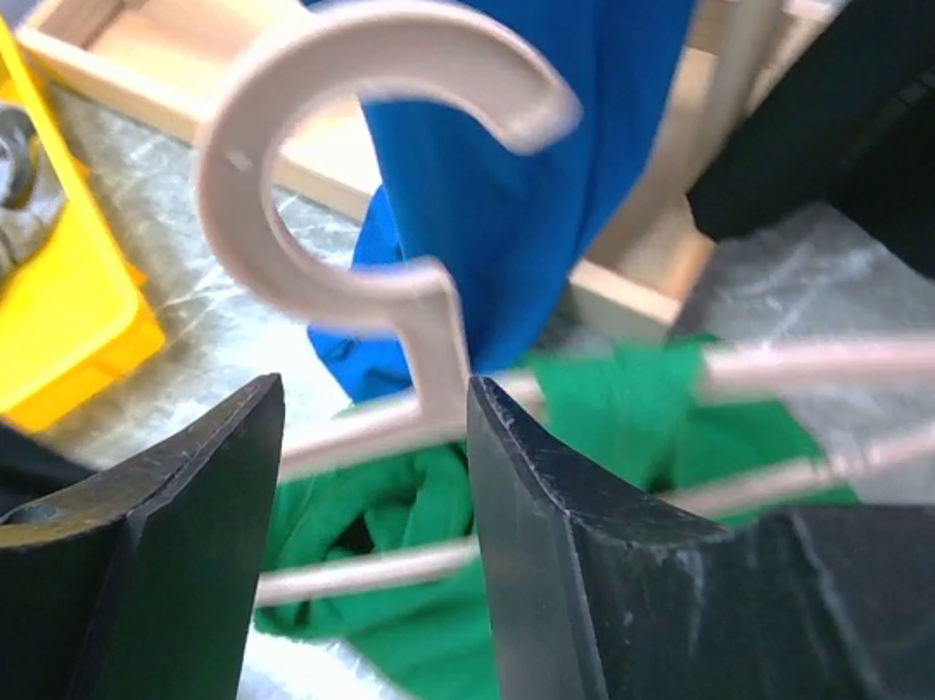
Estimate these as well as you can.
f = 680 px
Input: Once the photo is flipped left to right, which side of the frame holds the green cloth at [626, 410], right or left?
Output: Left.
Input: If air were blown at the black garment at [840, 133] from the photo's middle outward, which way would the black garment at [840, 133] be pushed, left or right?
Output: Right.
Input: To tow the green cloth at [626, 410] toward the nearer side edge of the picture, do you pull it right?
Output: Yes.
